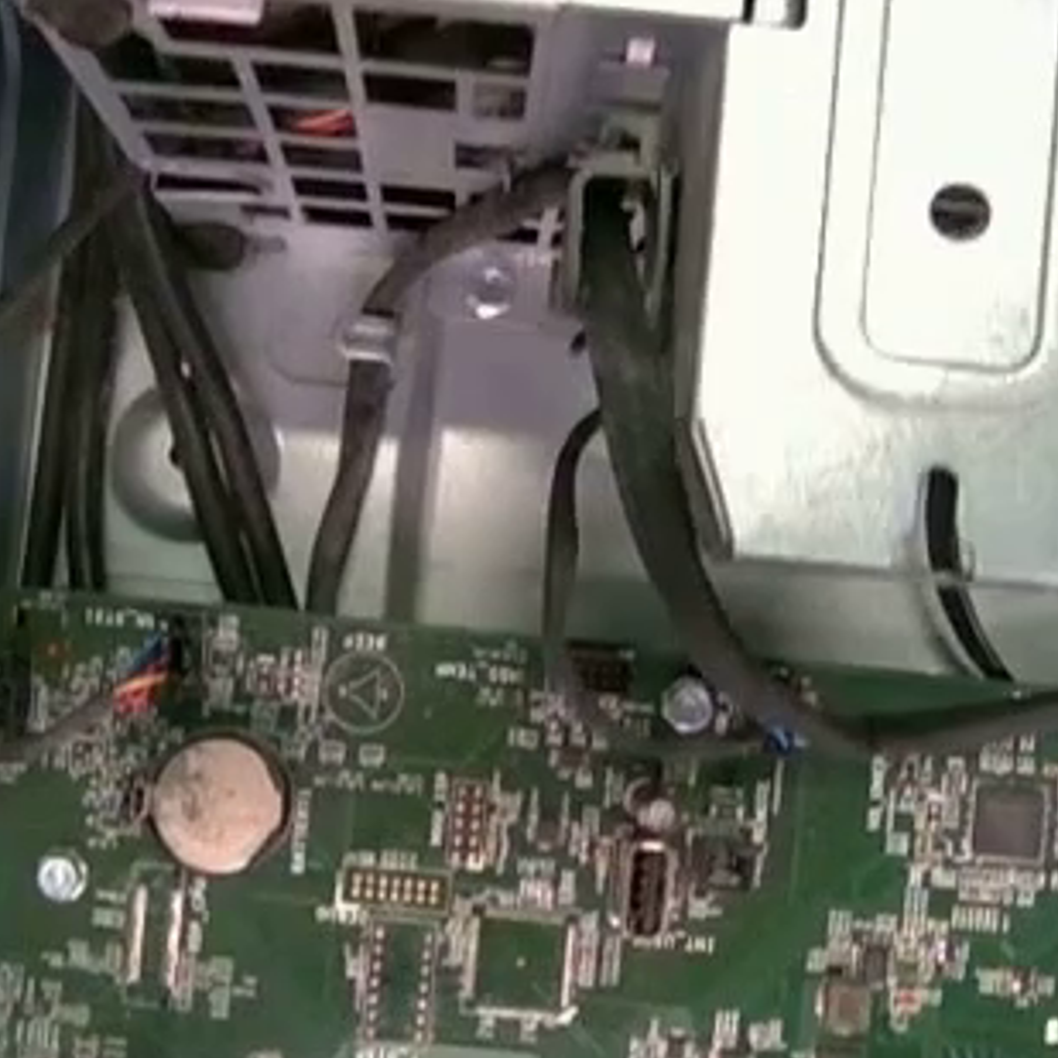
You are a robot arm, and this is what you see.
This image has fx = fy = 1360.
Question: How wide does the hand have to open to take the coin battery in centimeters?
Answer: about 2.2 cm

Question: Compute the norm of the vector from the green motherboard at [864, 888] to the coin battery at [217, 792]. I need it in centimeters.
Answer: about 10.2 cm

